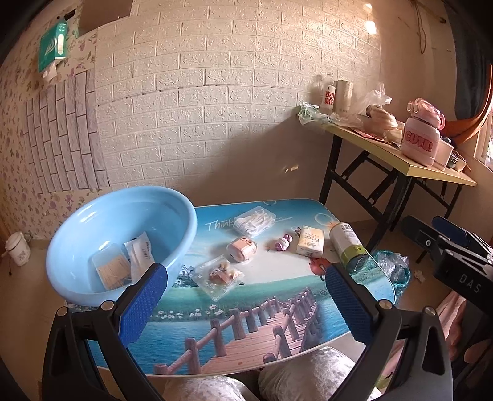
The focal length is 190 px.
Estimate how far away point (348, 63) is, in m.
0.609
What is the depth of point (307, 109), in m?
0.560
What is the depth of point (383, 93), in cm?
54.8
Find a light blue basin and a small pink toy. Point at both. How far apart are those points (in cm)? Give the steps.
Light blue basin: pixel (119, 216), depth ≈ 31.6 cm
Small pink toy: pixel (283, 242), depth ≈ 33.5 cm
Difference in the image plane ≈ 32.3 cm
Depth difference = 33.5 − 31.6 = 1.9 cm
Total distance = √(difference in the image plane² + depth difference²) = √(32.3² + 1.9²) = 32.4 cm
